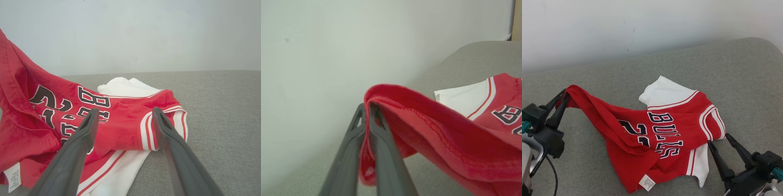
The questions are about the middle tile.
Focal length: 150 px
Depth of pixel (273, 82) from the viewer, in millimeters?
336 mm.

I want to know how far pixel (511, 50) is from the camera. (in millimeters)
526 mm.

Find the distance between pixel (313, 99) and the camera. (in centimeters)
41.4 cm.

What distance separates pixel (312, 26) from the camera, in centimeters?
36.7 cm.

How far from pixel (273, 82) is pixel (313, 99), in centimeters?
11.4 cm.

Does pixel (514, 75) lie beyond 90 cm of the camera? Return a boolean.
False

